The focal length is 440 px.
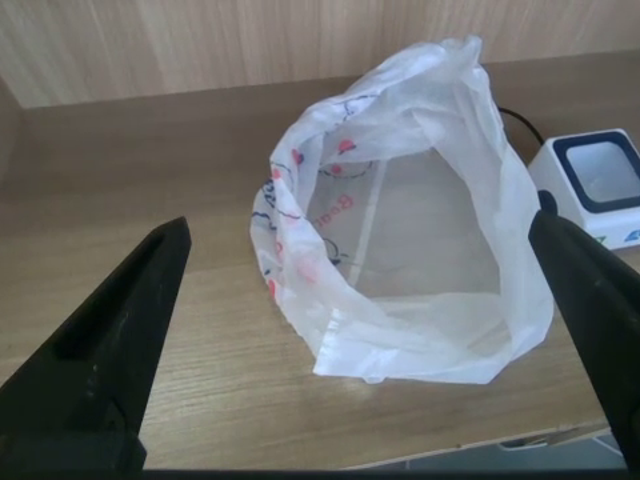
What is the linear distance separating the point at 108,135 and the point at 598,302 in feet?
1.762

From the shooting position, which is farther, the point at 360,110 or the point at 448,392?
the point at 360,110

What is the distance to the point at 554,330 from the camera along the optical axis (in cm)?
40.4

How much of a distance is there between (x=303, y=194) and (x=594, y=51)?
497 millimetres

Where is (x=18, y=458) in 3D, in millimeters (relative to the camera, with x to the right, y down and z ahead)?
(-44, 32, 62)

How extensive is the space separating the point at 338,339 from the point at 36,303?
0.292 m

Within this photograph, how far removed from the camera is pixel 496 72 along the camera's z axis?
1.959 feet

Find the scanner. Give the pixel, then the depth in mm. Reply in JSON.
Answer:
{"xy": [612, 187], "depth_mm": 417}

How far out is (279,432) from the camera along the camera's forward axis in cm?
34.6

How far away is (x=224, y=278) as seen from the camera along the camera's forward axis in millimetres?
417

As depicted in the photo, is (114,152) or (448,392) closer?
(448,392)

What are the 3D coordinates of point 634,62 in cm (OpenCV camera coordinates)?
(44.5, -25.2, 62.0)

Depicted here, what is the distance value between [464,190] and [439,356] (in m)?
0.232

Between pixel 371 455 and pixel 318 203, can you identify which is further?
pixel 318 203

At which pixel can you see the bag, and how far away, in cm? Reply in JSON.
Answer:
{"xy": [404, 267], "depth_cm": 42.6}

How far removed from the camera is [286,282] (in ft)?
1.187

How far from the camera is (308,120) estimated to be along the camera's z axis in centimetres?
42.0

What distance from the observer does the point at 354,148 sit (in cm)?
49.1

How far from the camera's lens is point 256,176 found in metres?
0.485
